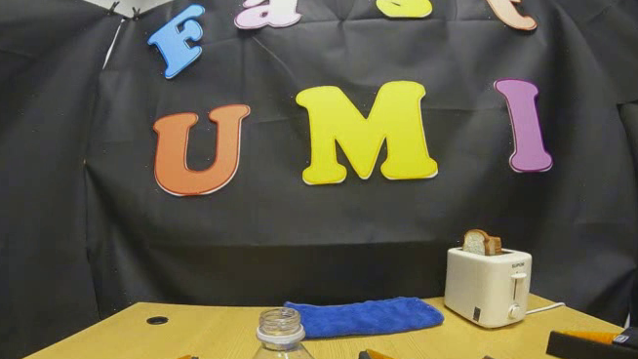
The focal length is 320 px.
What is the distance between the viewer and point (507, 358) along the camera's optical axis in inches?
13.10

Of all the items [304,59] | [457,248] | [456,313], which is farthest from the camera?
[304,59]

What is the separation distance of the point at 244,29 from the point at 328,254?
82.1cm

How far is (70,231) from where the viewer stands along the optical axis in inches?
25.81

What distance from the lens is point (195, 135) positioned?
790 mm

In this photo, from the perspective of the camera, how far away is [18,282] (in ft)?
1.49

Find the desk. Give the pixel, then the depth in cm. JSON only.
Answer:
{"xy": [197, 342], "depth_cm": 44.3}

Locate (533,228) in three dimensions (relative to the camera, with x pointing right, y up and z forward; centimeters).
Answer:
(60.4, -11.8, 71.3)

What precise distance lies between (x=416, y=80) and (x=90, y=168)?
97.4 cm

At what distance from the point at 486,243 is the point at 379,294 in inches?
11.07

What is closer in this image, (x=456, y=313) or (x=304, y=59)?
(x=456, y=313)

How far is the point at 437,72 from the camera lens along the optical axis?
773 mm

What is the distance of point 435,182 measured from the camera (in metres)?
0.71

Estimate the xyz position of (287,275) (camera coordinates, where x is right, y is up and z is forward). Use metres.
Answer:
(-0.070, -0.250, 0.682)

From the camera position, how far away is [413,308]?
56.4 cm

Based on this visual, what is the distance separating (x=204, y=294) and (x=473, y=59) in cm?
106.2

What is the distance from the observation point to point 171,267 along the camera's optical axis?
701 mm

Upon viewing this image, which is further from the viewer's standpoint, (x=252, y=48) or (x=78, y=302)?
(x=252, y=48)
